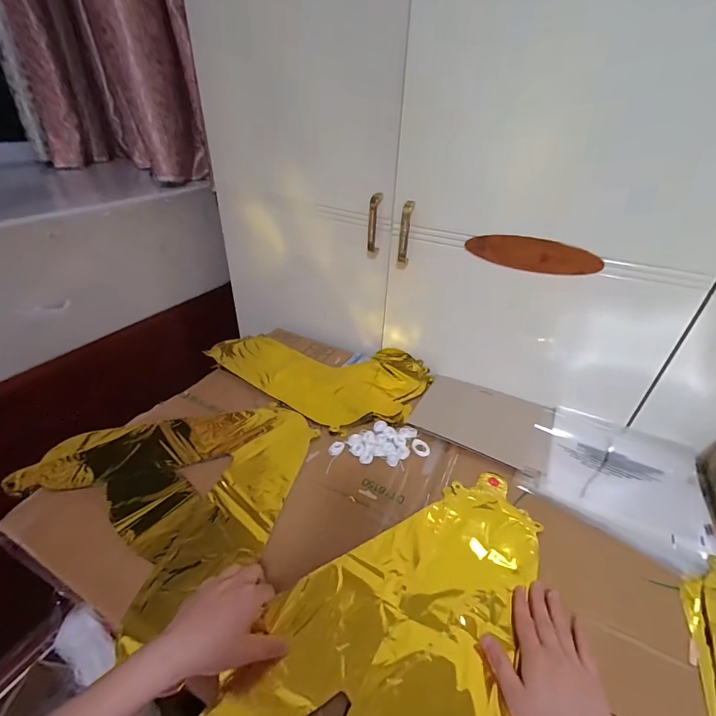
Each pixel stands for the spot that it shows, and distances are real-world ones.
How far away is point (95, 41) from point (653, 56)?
1462 mm

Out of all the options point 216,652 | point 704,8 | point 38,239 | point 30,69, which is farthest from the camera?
point 30,69

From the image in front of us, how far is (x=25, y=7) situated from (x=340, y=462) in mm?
1502

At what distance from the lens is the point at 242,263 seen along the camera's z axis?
0.94 metres

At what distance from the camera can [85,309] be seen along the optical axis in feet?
2.89

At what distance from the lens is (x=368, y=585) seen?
16.87 inches

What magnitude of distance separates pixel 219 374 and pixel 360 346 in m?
0.30

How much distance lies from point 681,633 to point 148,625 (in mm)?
573

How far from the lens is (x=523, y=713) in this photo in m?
0.33

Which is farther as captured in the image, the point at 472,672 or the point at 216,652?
the point at 472,672

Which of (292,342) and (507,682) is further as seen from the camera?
(292,342)

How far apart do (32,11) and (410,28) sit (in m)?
1.19

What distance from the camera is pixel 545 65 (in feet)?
1.94

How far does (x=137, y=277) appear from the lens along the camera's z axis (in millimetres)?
964

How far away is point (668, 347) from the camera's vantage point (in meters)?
0.57

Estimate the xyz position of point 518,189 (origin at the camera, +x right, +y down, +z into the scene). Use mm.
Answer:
(285, -300, 670)

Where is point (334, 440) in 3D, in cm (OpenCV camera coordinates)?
(-3.7, 13.2, 60.1)

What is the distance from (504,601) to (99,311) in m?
1.02

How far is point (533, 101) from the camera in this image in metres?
0.61

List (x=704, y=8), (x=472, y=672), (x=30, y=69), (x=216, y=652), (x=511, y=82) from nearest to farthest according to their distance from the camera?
(x=216, y=652)
(x=472, y=672)
(x=704, y=8)
(x=511, y=82)
(x=30, y=69)

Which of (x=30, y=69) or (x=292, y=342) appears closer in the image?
(x=292, y=342)

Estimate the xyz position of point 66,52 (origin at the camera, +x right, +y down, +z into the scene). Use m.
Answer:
(-0.864, -0.904, 1.115)

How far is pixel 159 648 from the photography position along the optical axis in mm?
312
